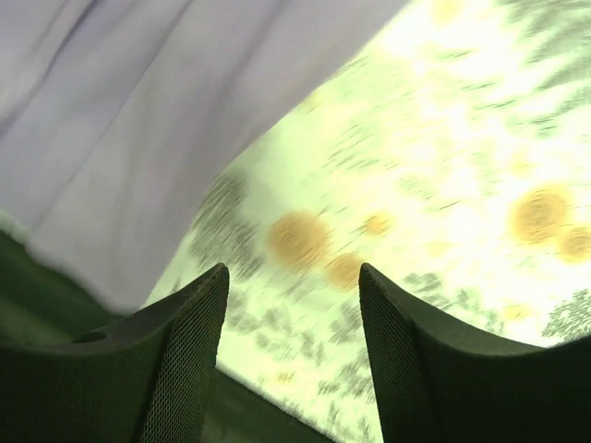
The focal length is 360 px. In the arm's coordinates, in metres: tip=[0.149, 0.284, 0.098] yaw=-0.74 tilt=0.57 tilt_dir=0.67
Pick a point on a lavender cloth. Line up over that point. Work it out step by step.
Lavender cloth: at (132, 99)
Spot straight below the gripper: (280, 213)
Error right in the image ≈ -0.083 m
Error up in the image ≈ 0.070 m
Image right, in the arm's axes = (cos(yaw), sin(yaw)) = (cos(-0.74), sin(-0.74)) = (0.738, -0.674)
Image up, in the arm's axes = (-sin(yaw), cos(yaw)) = (0.674, 0.738)
Move = error right × image right + error up × image up = -0.083 × (0.738, -0.674) + 0.070 × (0.674, 0.738) = (-0.014, 0.108) m
Goal = tip + move = (0.149, 0.284) + (-0.014, 0.108) = (0.135, 0.392) m
Distance to move = √((-0.014)² + 0.108²) = 0.109 m
Lined up before moving (within 0.02 m)? 0.109 ≥ 0.02, so no
